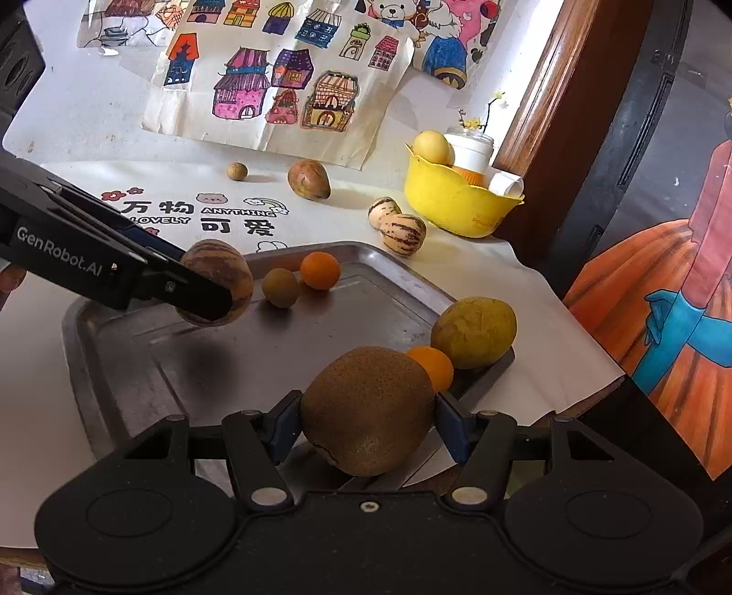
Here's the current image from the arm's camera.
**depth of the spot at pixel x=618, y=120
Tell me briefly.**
Approximately 0.503 metres.

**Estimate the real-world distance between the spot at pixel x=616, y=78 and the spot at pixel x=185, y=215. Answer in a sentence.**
It comes to 0.819 metres.

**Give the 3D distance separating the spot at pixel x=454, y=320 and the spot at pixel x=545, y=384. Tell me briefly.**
Best guess: 0.134 metres.

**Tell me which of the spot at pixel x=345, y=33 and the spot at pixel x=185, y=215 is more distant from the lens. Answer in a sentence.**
The farther one is the spot at pixel x=345, y=33.

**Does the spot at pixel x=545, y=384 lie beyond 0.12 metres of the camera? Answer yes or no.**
Yes

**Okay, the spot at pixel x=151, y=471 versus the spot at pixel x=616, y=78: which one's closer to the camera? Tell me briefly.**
The spot at pixel x=151, y=471, by the look of it.

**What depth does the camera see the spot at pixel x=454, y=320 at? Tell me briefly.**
Around 0.237 metres.

